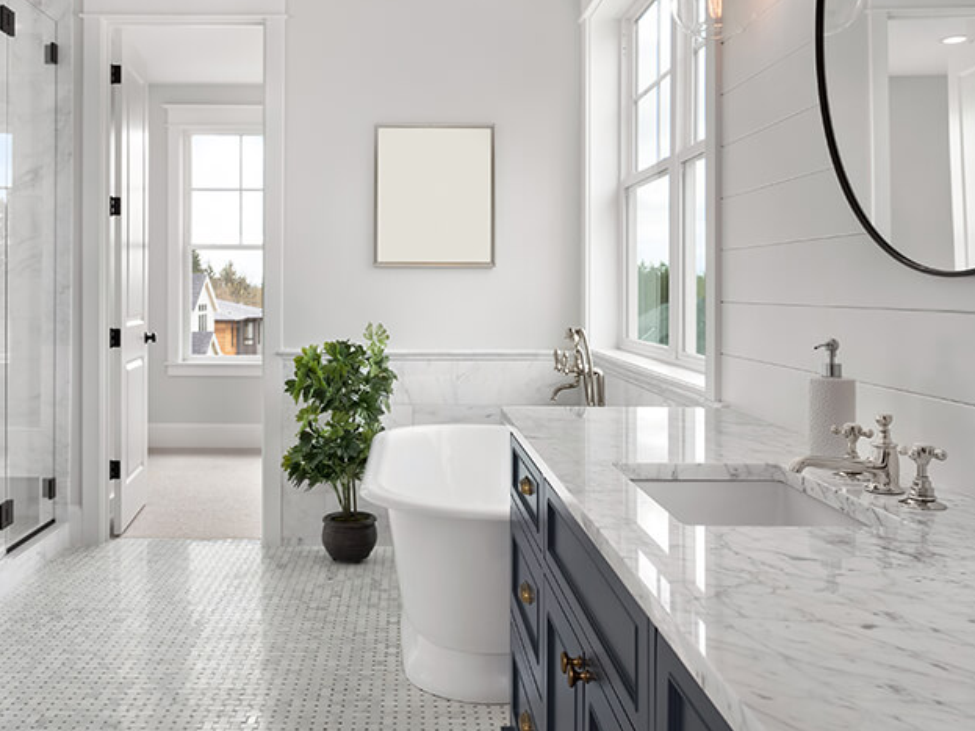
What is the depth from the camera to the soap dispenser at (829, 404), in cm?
143.2
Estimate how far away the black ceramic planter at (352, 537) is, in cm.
360.4
